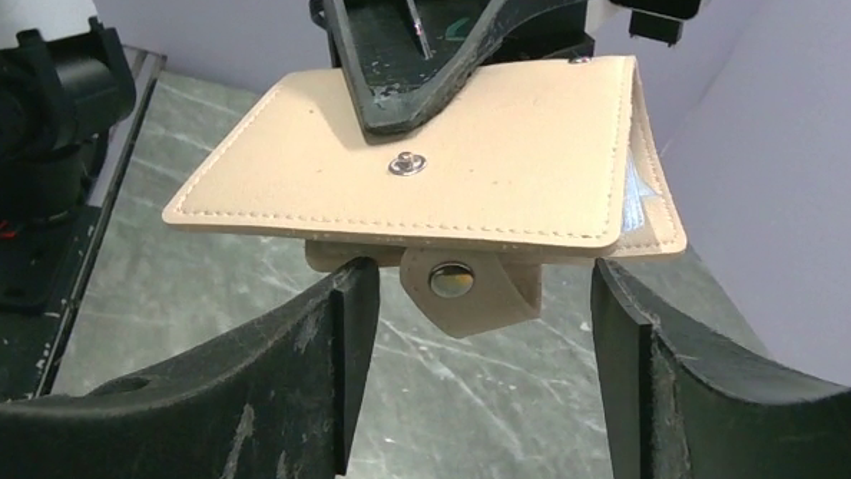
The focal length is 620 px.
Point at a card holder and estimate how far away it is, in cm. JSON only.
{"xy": [523, 185], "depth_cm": 13.8}
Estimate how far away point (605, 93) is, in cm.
16.6
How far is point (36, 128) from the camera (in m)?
0.378
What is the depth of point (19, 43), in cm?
35.4
